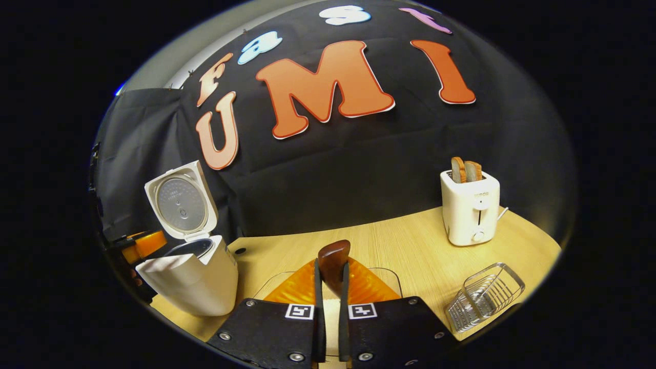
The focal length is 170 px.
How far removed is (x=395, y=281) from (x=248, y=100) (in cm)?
72.1

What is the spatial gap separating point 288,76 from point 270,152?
29.8 cm

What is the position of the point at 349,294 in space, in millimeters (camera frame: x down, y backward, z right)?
(75, -81, 13)

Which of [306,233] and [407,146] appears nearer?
[407,146]

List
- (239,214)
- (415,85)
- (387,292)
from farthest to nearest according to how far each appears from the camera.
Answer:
(239,214)
(415,85)
(387,292)

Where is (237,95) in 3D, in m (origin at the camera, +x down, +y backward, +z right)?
(-0.390, -0.445, -0.342)

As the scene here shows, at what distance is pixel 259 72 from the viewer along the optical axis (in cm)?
39.9

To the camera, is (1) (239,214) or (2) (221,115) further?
(1) (239,214)

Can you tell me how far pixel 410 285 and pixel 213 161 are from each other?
782mm

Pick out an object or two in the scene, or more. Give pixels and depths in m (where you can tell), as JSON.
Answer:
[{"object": "wooden table", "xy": [410, 246], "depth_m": 0.368}, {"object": "wooden spoon", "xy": [333, 259], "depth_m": 0.112}, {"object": "white toaster", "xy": [471, 212]}, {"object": "wire chopstick holder", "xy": [484, 294]}, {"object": "open cooker", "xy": [192, 279]}]

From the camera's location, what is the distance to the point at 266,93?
0.426 metres

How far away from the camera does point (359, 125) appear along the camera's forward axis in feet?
1.398

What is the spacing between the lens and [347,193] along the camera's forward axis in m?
0.516

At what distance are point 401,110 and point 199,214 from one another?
705 mm

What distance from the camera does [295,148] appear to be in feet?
1.564

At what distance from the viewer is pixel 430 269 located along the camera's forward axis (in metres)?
0.259

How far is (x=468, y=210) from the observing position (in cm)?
25.1

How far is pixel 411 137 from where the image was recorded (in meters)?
0.416
